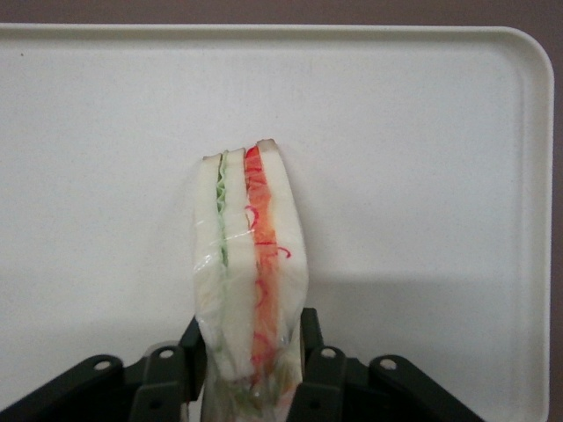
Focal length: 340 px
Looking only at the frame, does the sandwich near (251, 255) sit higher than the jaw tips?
yes
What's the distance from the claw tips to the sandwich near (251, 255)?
roughly 4.6 cm
